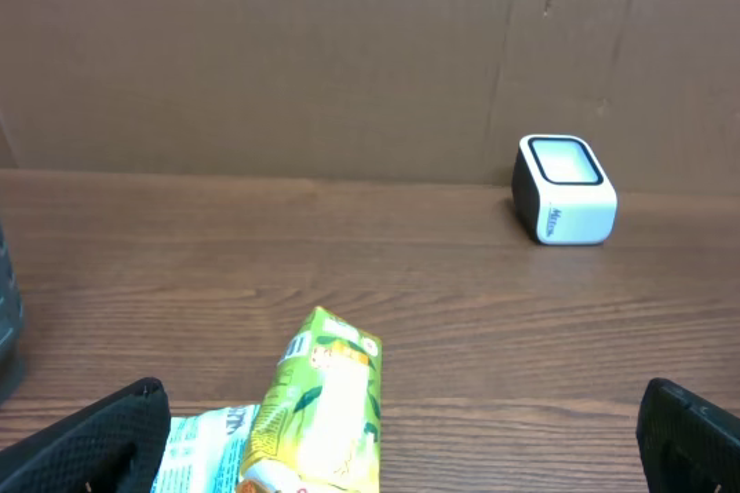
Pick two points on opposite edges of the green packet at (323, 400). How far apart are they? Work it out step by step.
True size ≈ 6.5 cm
Endpoints: (264, 399), (379, 401)
Size in pixels = √((379 - 264)² + (401 - 399)²) = 115 px
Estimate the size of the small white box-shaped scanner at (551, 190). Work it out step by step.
True size ≈ 10.9 cm
Endpoints: (513, 190), (613, 190)
Size in pixels = 613 - 513 = 100 px
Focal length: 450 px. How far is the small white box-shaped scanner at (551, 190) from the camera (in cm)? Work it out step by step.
Distance from the camera = focal length × true size / size in pixels = 450 × 10.9 / 100 = 49.0 cm
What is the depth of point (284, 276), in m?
0.42
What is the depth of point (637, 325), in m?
0.39
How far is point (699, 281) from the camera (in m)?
0.45
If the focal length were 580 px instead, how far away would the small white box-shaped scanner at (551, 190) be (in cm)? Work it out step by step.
Distance from the camera = focal length × true size / size in pixels = 580 × 10.9 / 100 = 63.2 cm
